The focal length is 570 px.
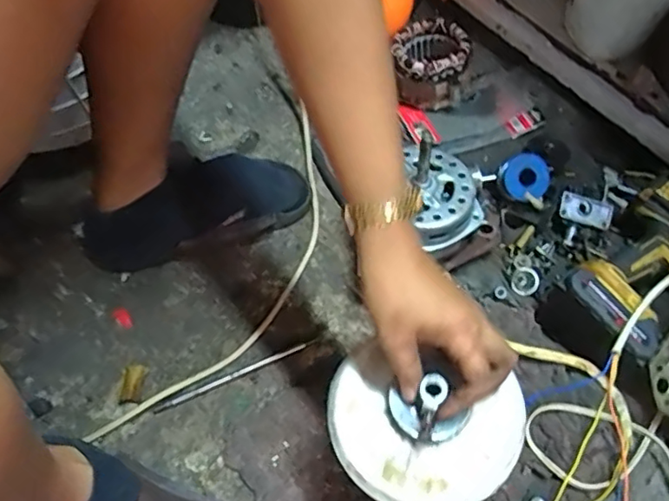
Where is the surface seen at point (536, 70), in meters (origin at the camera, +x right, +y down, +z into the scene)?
(0.275, -0.241, 0.786)

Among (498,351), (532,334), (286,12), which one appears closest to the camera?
(286,12)

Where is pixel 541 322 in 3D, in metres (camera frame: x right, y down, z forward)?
(0.221, 0.076, 0.585)

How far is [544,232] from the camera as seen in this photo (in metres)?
0.654

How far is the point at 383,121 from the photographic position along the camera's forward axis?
352 mm

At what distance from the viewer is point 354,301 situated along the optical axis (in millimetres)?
648

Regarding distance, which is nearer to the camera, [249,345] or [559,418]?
[559,418]

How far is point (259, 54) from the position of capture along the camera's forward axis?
2.840 ft

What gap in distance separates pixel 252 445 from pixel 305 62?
0.374 meters

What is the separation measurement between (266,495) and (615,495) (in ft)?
1.092

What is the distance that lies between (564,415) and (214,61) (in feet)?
2.173

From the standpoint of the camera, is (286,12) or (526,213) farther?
(526,213)

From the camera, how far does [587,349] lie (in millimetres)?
550

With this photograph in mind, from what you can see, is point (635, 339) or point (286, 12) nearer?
point (286, 12)

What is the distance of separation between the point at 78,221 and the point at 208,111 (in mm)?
224

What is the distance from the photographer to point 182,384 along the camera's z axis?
612 millimetres

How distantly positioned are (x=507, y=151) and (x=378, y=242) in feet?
1.425

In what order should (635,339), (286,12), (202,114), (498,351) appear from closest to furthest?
(286,12) < (498,351) < (635,339) < (202,114)

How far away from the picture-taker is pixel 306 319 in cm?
64.1

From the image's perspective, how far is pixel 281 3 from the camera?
1.127ft

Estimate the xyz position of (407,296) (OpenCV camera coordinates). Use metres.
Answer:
(0.049, 0.031, 0.376)

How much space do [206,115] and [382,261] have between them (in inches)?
20.60

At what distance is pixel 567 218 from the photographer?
25.65 inches
